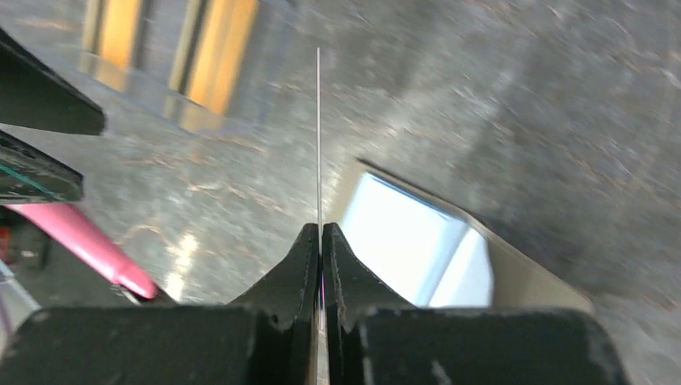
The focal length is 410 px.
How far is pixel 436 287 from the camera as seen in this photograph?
252 millimetres

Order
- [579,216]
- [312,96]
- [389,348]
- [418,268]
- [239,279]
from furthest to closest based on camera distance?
[239,279]
[312,96]
[418,268]
[579,216]
[389,348]

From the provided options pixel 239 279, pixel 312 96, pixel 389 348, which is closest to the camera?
pixel 389 348

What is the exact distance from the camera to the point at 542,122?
223 mm

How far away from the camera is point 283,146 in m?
0.29

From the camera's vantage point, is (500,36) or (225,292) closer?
(500,36)

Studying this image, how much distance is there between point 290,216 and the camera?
0.989 ft

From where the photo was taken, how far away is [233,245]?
1.083 feet

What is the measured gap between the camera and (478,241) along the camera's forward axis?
244mm

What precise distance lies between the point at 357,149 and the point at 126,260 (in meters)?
0.27

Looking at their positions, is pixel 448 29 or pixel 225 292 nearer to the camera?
pixel 448 29

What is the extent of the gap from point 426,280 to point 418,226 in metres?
0.03

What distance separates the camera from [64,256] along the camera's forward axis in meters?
0.43

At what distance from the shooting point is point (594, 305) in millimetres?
228

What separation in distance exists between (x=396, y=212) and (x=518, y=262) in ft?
0.24

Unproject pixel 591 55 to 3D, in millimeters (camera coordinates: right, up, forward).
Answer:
(126, 68, 208)

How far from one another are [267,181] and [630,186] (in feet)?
0.72

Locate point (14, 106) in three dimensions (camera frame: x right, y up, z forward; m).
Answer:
(-0.133, 0.035, 0.162)

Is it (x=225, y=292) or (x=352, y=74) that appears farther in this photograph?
(x=225, y=292)

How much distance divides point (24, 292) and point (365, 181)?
46.6cm

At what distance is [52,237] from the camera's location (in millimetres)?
430

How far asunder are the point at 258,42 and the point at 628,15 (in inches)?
8.50

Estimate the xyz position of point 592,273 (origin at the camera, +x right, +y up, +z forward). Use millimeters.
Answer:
(135, -44, 226)
